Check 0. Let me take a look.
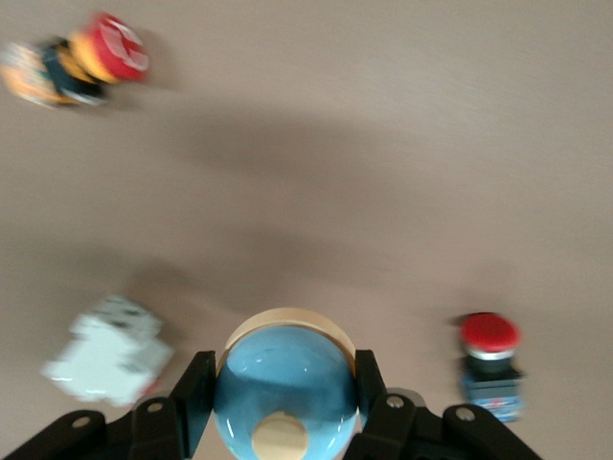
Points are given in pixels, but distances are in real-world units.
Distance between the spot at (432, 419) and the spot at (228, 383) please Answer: approximately 7.6 centimetres
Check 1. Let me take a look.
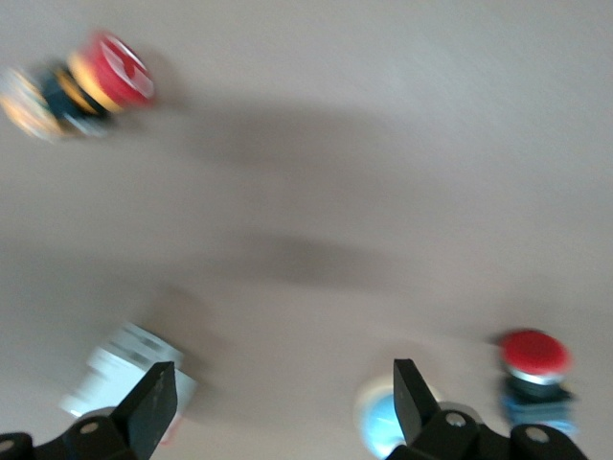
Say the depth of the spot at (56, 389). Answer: approximately 32.1 centimetres
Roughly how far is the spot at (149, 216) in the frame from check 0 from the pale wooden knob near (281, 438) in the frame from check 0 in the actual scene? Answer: approximately 20.5 centimetres
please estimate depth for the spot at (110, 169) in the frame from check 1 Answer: approximately 25.0 centimetres
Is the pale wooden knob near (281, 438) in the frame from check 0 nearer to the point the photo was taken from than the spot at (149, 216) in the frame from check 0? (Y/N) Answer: Y
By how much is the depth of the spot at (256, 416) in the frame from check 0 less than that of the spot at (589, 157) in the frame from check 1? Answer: 8.1 centimetres
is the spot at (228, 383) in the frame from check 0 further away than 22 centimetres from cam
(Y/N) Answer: N
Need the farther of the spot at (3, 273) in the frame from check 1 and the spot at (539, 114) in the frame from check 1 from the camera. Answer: the spot at (3, 273) in the frame from check 1
